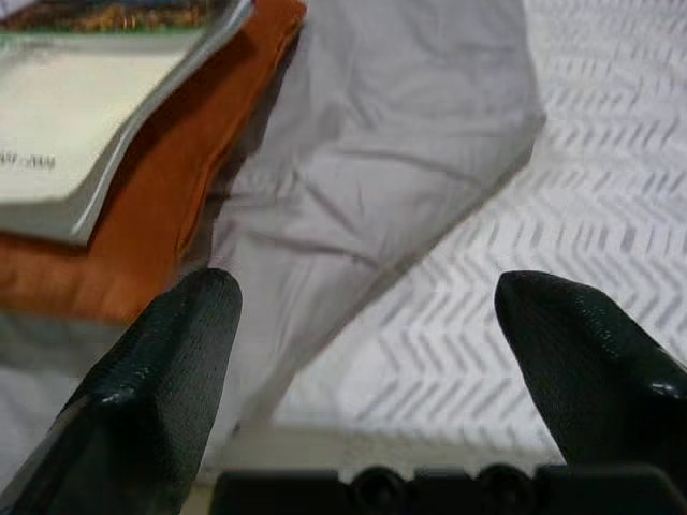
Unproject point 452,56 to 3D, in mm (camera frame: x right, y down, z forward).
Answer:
(129, -238, 520)

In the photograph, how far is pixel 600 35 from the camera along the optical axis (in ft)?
1.90

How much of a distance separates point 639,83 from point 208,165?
51.8 centimetres

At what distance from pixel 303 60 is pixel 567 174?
320mm

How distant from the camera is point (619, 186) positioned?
16.51 inches

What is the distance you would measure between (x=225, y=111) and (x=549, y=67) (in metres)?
0.42

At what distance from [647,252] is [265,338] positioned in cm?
33.0

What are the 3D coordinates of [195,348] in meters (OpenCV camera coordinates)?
(-0.025, 0.016, 0.074)

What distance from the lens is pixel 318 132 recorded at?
427 millimetres

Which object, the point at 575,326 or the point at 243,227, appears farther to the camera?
the point at 243,227

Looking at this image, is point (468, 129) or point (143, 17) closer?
point (143, 17)

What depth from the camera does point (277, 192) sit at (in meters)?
0.34

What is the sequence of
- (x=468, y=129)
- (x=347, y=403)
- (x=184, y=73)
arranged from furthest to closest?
(x=468, y=129), (x=347, y=403), (x=184, y=73)

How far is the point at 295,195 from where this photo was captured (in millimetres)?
339

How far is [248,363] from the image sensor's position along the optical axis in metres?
0.28

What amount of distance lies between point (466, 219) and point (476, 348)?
0.12 metres

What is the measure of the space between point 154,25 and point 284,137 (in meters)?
0.15

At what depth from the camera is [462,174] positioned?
36.5cm

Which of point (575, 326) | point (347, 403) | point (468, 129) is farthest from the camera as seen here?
point (468, 129)

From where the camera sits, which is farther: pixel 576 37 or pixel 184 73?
pixel 576 37

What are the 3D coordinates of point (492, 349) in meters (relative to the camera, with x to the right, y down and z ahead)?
(0.111, 0.071, 0.328)

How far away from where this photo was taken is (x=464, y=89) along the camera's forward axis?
1.575 feet

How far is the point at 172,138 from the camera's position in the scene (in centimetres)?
27.9
